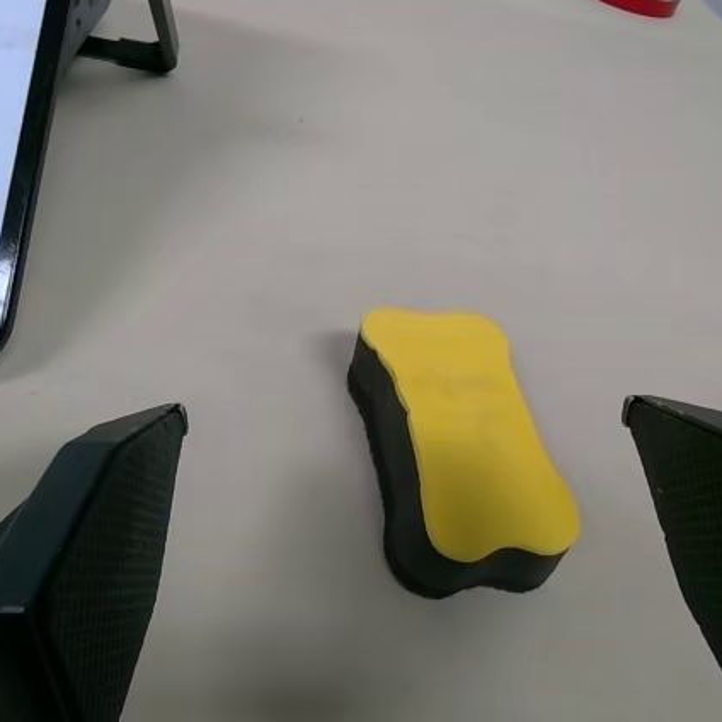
The span of the eraser from edge to edge is 0.036 m.
The maximum extent of the eraser is roughly 0.066 m.
